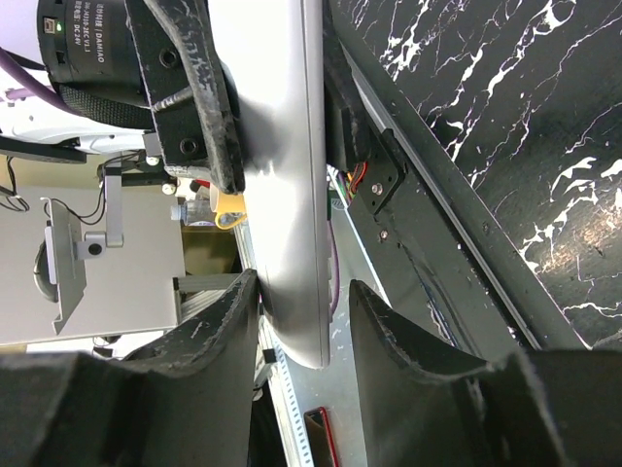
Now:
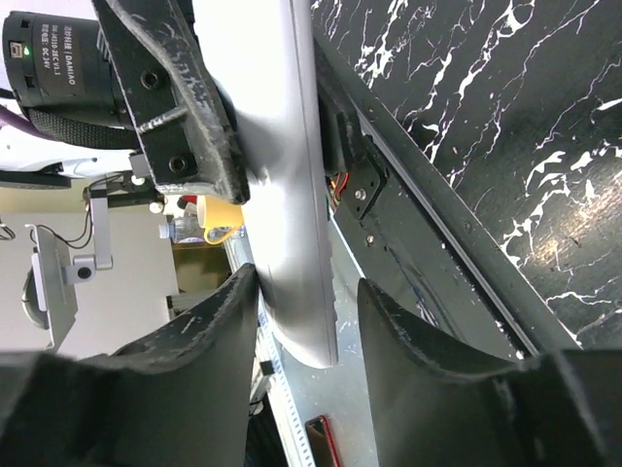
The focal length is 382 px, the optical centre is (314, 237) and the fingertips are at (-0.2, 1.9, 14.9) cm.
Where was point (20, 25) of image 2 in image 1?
[55, 1]
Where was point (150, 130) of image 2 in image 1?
[163, 110]
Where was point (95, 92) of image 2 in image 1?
[123, 71]
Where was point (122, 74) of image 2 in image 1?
[142, 50]
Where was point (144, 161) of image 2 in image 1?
[156, 140]
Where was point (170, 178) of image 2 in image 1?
[179, 160]
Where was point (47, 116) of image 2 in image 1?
[76, 92]
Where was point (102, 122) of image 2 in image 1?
[128, 100]
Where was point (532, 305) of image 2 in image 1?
[547, 313]
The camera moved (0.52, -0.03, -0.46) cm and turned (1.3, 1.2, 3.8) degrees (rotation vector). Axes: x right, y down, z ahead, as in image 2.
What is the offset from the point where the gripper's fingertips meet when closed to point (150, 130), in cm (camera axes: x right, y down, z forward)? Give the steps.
In image 1: (163, 110)
Lens distortion: small
With the camera's turn undone = (163, 110) rotated by (-1.3, -1.2, -3.8) degrees = (147, 129)
Disparity in x = 147 − 150 = -3 px, too small to triangulate
Depth ≈ 13.6 cm
Right of the camera = (x − centre x) × depth ÷ focal length = (150 − 314) × 13.6 ÷ 382 = -5.8 cm
Down from the camera = (y − centre y) × depth ÷ focal length = (130 − 237) × 13.6 ÷ 382 = -3.8 cm
From the fingertips = (right, down, depth) − fingertips = (-5.8, -3.8, 13.6) − (-0.2, 1.9, 14.9) = (-5.6, -5.7, -1.3) cm
Between the fingers? no
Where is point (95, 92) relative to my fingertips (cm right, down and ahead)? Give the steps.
In image 1: (123, 71)
Lens distortion: small
With the camera's turn undone = (123, 71) rotated by (-1.3, -1.2, -3.8) degrees = (104, 93)
Disparity in x = 104 − 95 = 9 px, too small to triangulate
Depth ≈ 19.5 cm
Right of the camera ≈ -11.3 cm
Down from the camera ≈ -7.5 cm
From the fingertips = (right, down, depth) − fingertips = (-11.3, -7.5, 19.5) − (-0.2, 1.9, 14.9) = (-11.1, -9.4, 4.6) cm
Between the fingers? no
